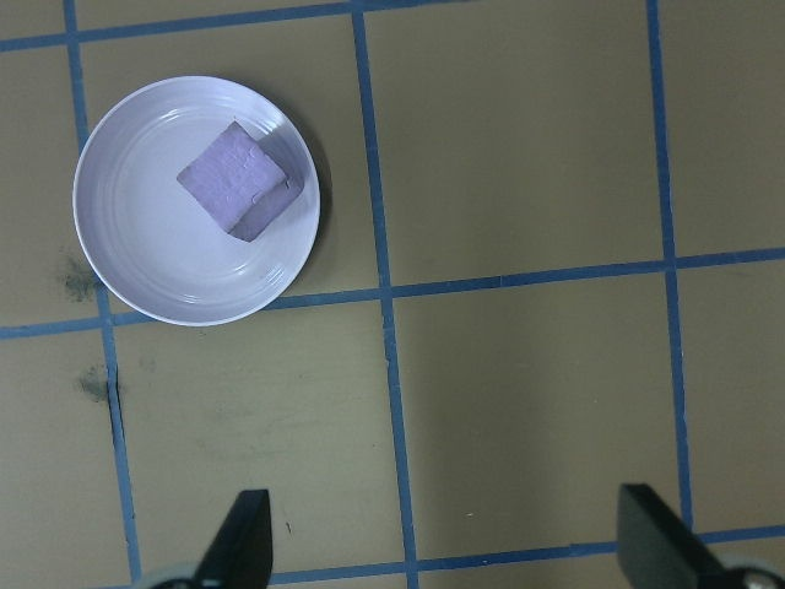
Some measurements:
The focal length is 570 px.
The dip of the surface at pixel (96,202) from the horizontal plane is 35 degrees.
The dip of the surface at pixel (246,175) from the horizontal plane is 4 degrees.
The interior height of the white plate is 2.1 centimeters.
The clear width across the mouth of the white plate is 18.8 centimeters.
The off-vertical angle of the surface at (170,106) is 57 degrees.
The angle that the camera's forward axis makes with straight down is 3 degrees.
